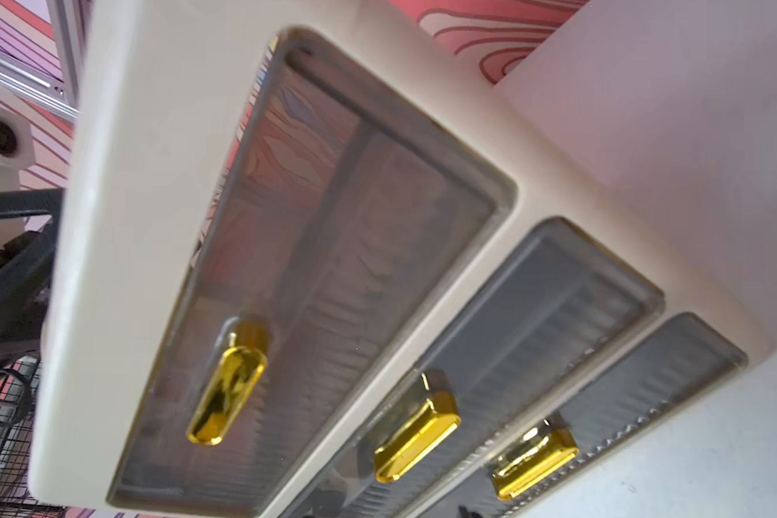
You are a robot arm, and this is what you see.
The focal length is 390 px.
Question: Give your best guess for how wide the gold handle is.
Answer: 0.5 in

